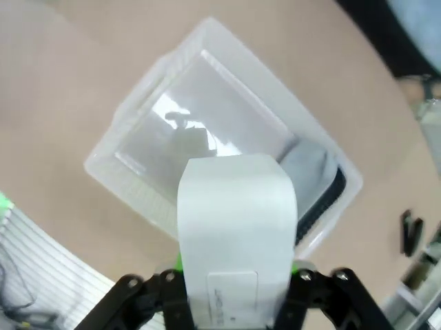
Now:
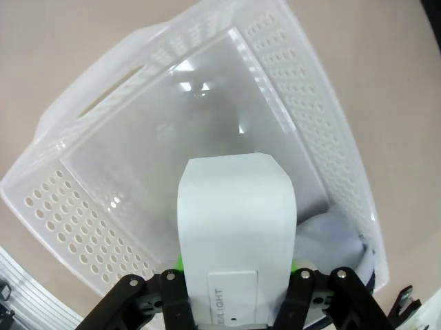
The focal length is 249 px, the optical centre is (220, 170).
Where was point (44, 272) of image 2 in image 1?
[104, 260]
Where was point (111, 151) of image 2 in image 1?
[148, 141]
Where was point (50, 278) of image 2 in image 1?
[110, 263]
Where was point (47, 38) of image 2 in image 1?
[89, 79]
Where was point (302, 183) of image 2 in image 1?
[275, 133]
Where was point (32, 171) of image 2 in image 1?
[103, 155]
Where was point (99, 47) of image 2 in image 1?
[127, 79]
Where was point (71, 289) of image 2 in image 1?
[128, 268]
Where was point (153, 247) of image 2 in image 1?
hidden
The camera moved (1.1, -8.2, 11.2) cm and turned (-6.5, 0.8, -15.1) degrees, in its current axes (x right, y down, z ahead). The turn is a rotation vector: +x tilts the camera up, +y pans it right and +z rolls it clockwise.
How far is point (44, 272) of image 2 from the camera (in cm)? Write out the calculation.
In image 1: (104, 260)
Lens distortion: too large to triangulate
Depth by eye ≈ 24.3 cm
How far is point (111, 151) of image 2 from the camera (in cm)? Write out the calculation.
In image 1: (148, 141)
Lens distortion: too large to triangulate
Depth by eye ≈ 19.9 cm
